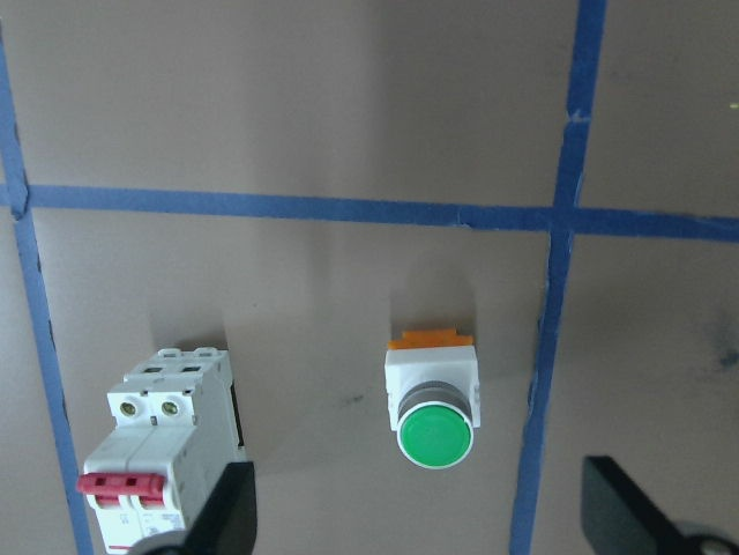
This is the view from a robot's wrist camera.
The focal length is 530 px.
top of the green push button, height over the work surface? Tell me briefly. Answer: It reaches 0.062 metres.
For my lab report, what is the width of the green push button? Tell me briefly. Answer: Probably around 0.024 metres.
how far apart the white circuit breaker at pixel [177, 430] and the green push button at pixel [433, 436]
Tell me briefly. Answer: That's roughly 0.105 metres.
